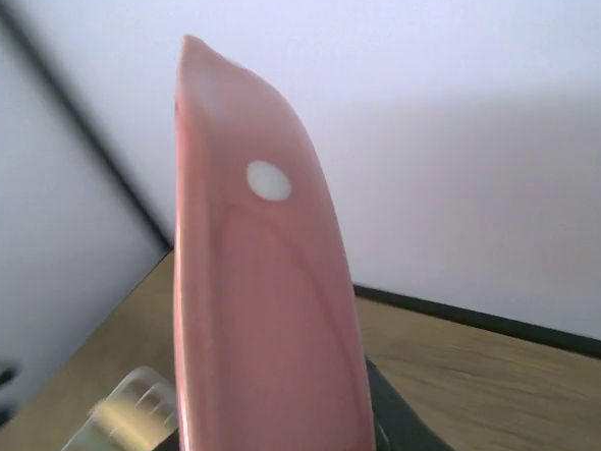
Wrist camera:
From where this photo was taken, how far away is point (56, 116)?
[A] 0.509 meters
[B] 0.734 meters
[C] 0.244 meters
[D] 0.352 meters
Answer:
B
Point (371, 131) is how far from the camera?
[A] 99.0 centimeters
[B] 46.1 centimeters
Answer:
B
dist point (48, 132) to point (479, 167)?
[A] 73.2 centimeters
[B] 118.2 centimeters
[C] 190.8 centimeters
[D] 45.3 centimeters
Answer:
A
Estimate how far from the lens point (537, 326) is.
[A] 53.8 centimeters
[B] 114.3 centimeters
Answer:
A
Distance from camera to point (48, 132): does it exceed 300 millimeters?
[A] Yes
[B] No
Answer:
A
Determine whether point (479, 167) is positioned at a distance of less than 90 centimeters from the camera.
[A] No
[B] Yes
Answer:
B
